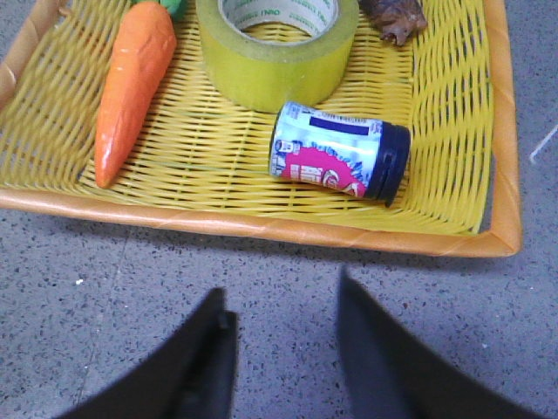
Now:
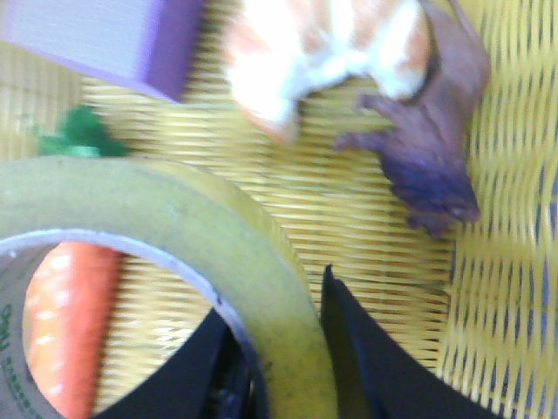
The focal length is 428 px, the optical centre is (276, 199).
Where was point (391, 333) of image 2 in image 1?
[373, 105]
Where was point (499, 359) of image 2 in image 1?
[448, 85]
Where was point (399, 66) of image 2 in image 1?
out of view
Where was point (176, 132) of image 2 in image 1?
out of view
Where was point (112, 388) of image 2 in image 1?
[162, 135]
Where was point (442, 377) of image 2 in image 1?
[412, 129]
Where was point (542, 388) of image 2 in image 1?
[476, 73]
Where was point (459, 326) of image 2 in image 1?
[421, 93]
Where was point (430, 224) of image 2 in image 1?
[395, 29]
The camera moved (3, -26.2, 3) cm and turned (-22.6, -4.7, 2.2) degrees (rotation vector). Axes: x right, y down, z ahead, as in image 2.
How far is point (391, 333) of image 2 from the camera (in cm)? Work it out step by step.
Match in image 1: (373, 105)
Lens distortion: small
Without the rotation = (373, 105) rotated by (22.6, 4.7, -2.2) degrees = (426, -112)
Parallax in y = -112 - 333 = -445 px
Pixels from centre = -112 - 199 = -311 px
Depth = (focal length × move down - pixels from centre × move ahead) / parallax = (428 × (-26.2) - (-311) × 3) / (-445) = (-11213.6 - (-933)) / (-445) = -10280.6 / (-445) = 23.1 cm
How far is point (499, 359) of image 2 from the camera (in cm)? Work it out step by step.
Match in image 1: (448, 85)
Lens distortion: small
Without the rotation = (448, 85) rotated by (22.6, 4.7, -2.2) degrees = (527, -151)
Parallax in y = -151 - 359 = -510 px
Pixels from centre = -151 - 199 = -350 px
Depth = (focal length × move down - pixels from centre × move ahead) / parallax = (428 × (-26.2) - (-350) × 3) / (-510) = (-11213.6 - (-1050)) / (-510) = -10163.6 / (-510) = 19.9 cm
